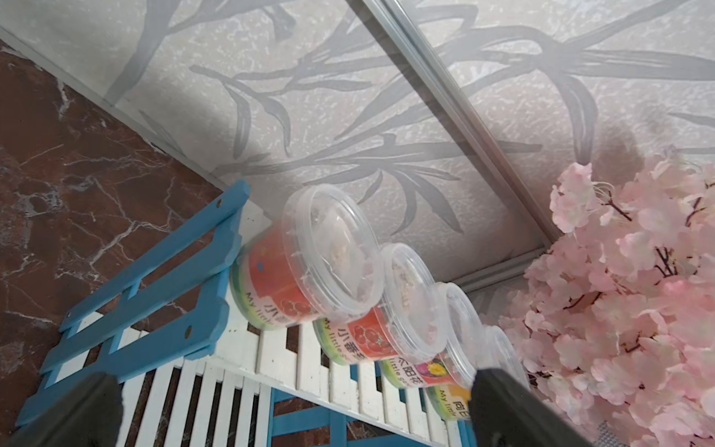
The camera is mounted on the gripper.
Operator: Please give distance of the spot at (574, 122) from the spot at (222, 329).
1: 371 mm 2: 647 mm
Robot: 2
Operator: Along the viewing direction, how far away is the spot at (370, 118)?
1: 305 mm 2: 82 mm 3: 158 mm 4: 589 mm
Robot: 4
Operator: does the spot at (199, 316) exceed 87 mm in distance from the camera
1: No 2: Yes
Robot: 2
